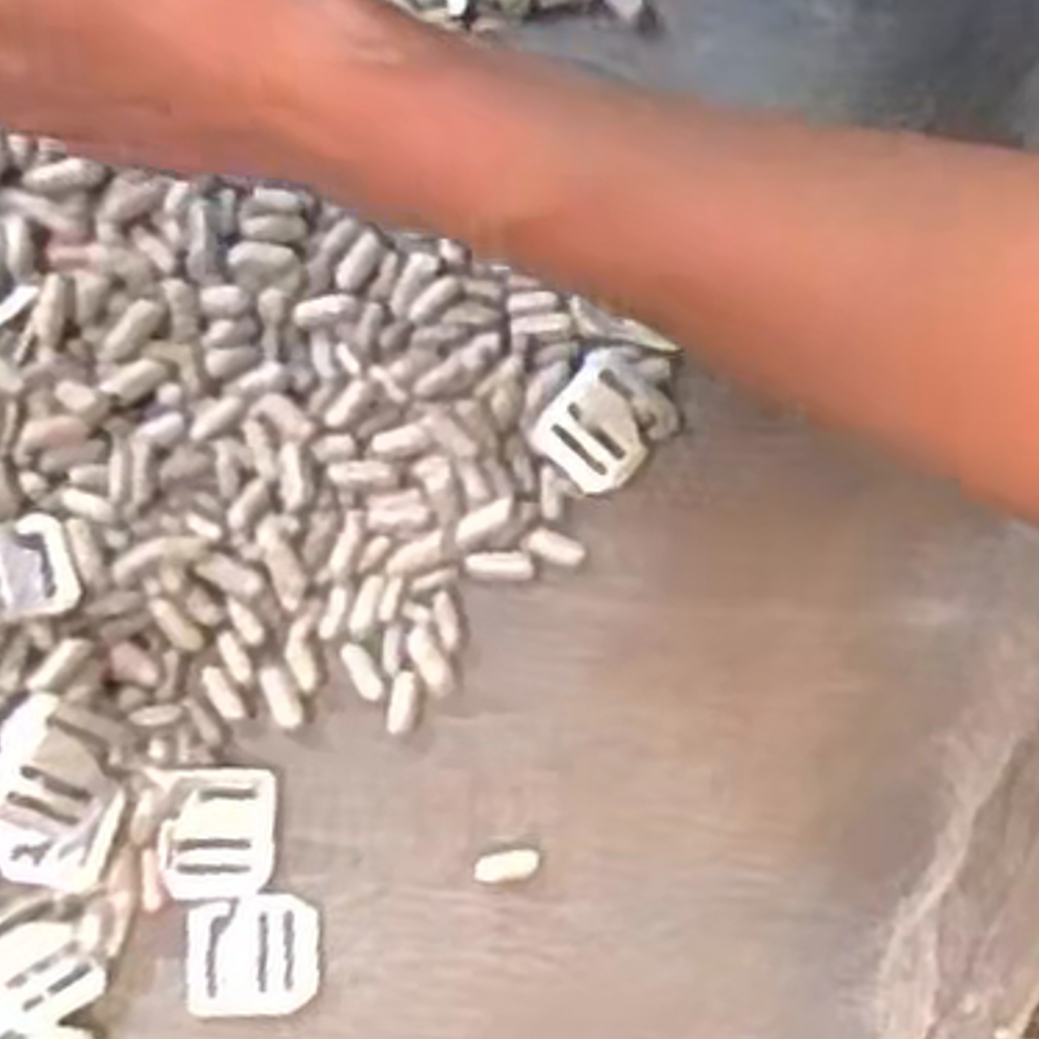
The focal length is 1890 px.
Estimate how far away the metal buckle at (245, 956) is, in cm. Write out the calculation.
Edges: (184, 958), (323, 958)
Physical size ≈ 3.7 cm
Size in pixels = 323 - 184 = 139 px
Depth = focal length × physical size / size in pixels = 1890 × 3.7 / 139 = 50.3 cm
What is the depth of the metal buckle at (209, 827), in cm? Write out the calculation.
Edges: (216, 767), (216, 900)
Physical size ≈ 3.6 cm
Size in pixels = 900 - 767 = 133 px
Depth = focal length × physical size / size in pixels = 1890 × 3.6 / 133 = 51.2 cm
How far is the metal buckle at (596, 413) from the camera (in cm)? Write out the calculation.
Edges: (640, 380), (557, 471)
Physical size ≈ 3.5 cm
Size in pixels = √((640 - 557)² + (471 - 380)²) = 123 px
Depth = focal length × physical size / size in pixels = 1890 × 3.5 / 123 = 53.8 cm
